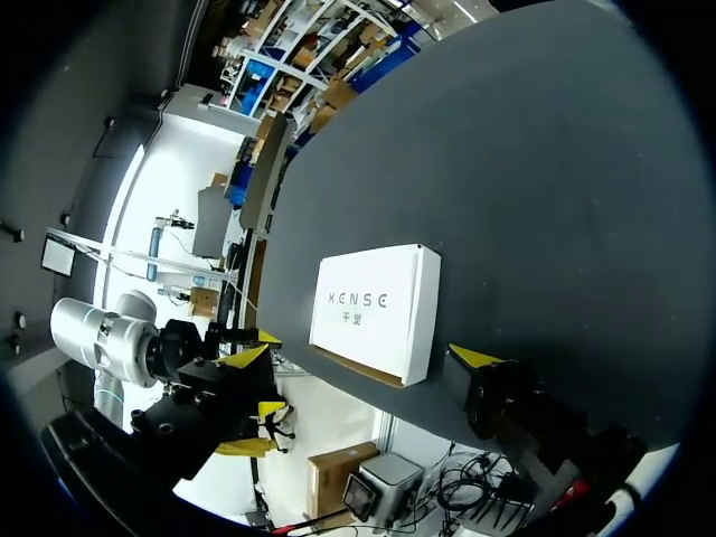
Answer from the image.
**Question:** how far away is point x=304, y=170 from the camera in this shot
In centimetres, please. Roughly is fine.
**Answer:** approx. 69 cm

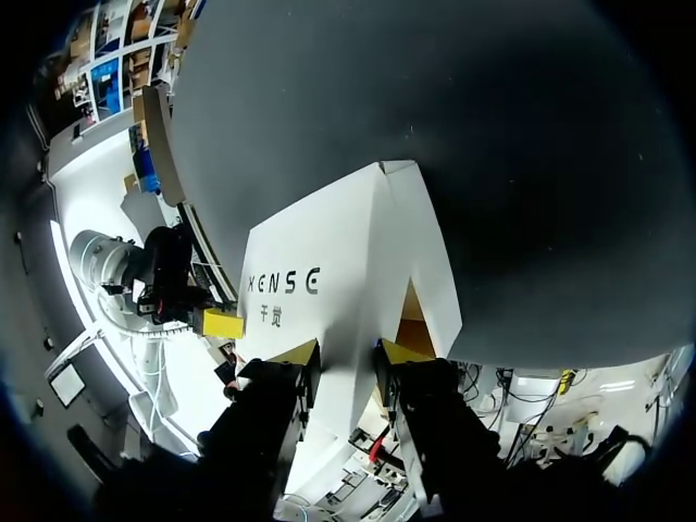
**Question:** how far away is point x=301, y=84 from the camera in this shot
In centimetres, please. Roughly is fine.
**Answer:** approx. 16 cm

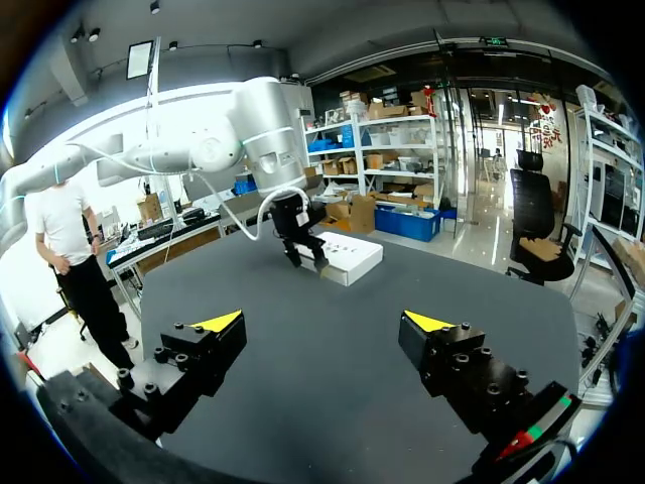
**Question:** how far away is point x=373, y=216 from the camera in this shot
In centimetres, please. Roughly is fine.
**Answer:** approx. 258 cm

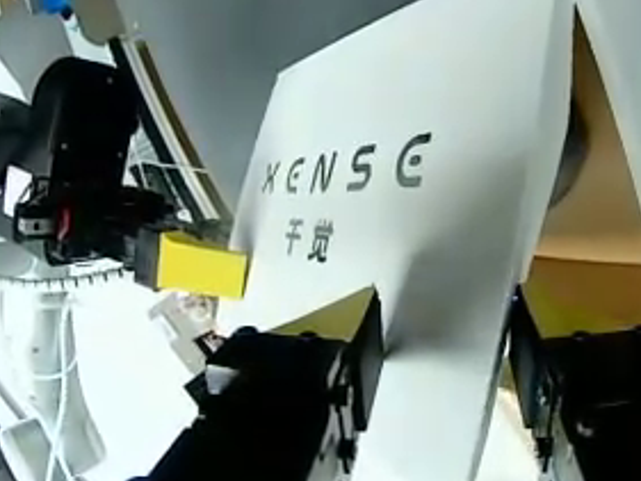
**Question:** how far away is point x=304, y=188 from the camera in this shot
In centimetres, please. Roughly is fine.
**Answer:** approx. 19 cm

